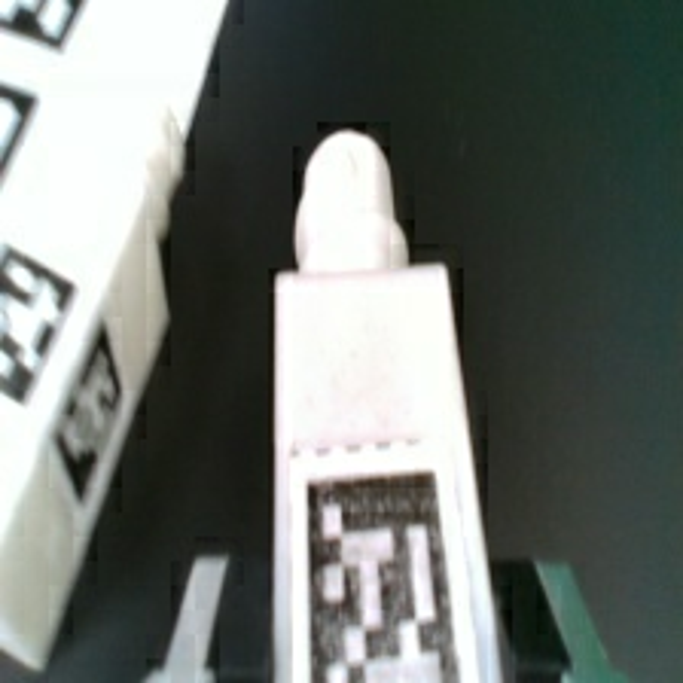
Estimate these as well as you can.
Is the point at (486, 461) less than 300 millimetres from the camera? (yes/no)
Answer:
yes
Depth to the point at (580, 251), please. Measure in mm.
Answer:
174 millimetres
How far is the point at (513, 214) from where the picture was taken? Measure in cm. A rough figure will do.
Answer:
18 centimetres
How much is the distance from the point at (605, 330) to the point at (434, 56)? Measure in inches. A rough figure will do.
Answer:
4 inches
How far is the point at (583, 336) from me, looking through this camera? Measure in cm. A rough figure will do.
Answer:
16 centimetres
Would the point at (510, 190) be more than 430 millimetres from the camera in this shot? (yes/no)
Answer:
no
